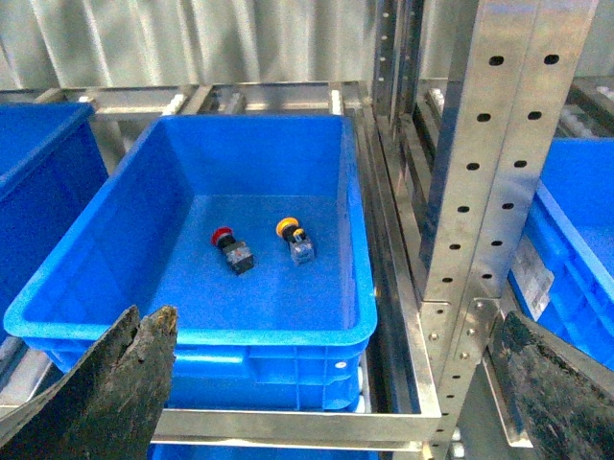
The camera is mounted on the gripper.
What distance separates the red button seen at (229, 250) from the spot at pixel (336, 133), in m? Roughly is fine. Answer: 0.29
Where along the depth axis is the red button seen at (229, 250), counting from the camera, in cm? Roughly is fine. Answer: 60
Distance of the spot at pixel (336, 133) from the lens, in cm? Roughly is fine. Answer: 70
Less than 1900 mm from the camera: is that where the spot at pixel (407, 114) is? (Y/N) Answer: Y
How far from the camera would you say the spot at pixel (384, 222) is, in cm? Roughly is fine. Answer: 61
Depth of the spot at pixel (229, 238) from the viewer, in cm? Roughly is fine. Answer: 62
